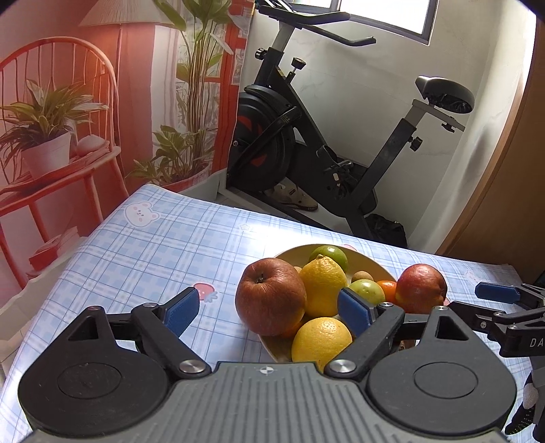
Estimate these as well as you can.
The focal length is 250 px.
[request] Tell me if the point at (x=325, y=194) is farther away than the point at (x=114, y=192).
(A) No
(B) Yes
[reply] (B) Yes
[request] Please estimate how far the point at (x=410, y=122) lies from the point at (x=182, y=230).
(A) 0.789m
(B) 1.406m
(C) 2.505m
[reply] (A) 0.789m
[request] Range to the point at (x=222, y=171)?
(A) 3.603m
(B) 1.993m
(C) 6.516m
(D) 1.102m
[reply] (D) 1.102m
[request] Need to know how much deeper the point at (x=330, y=209) is than the point at (x=182, y=230).
(A) 0.722m
(B) 1.198m
[reply] (A) 0.722m
